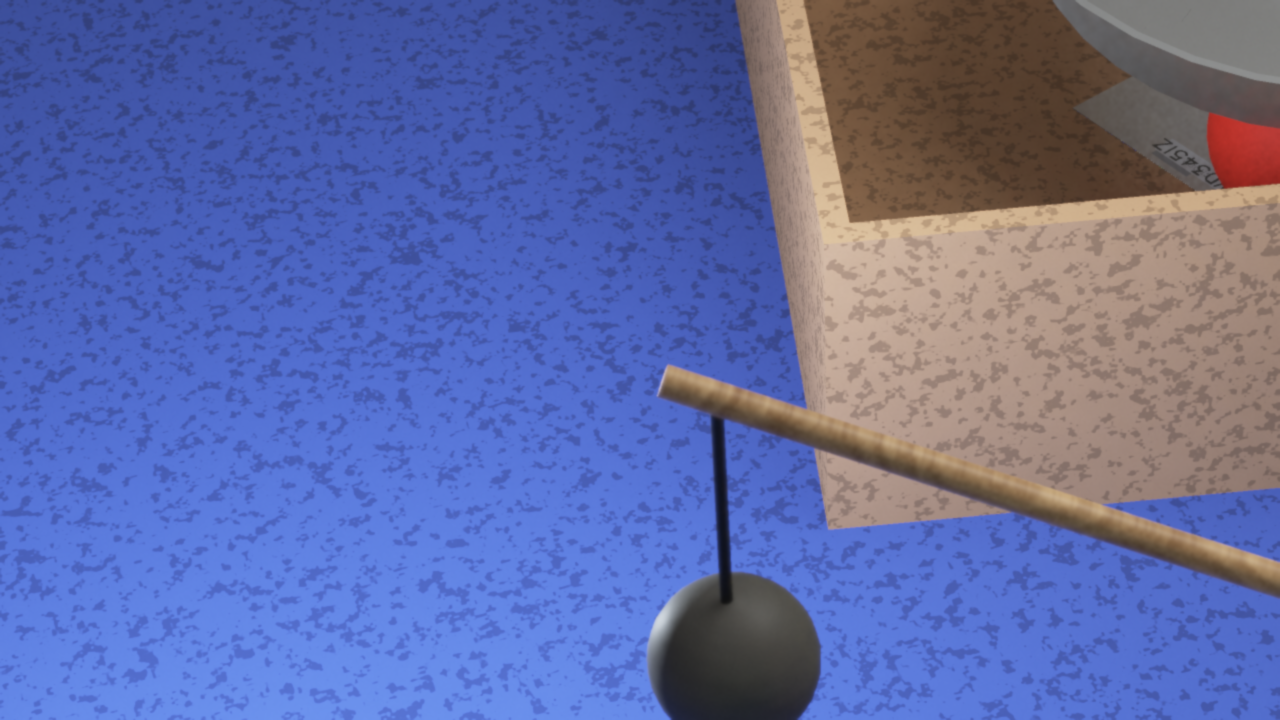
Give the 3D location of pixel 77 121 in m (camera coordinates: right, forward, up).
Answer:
(-0.219, 1.103, 0.093)

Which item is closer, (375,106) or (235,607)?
(235,607)

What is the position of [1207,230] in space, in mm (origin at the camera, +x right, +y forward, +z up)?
(169, 843, 39)

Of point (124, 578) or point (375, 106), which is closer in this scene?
point (124, 578)

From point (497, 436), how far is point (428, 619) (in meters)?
0.085

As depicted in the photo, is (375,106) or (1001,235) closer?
(1001,235)

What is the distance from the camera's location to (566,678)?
87.4cm

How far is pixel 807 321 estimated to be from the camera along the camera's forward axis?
0.923 m

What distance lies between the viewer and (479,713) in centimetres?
86.6

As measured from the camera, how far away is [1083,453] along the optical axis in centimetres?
90.1

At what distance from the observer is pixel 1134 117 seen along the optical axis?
1.062 meters

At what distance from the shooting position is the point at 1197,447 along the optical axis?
903 millimetres

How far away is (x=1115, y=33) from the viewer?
0.924 metres

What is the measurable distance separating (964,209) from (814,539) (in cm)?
17.2

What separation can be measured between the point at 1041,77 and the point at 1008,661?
0.297 m

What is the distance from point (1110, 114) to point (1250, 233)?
22.6cm

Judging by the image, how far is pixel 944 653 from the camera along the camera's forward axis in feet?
2.866
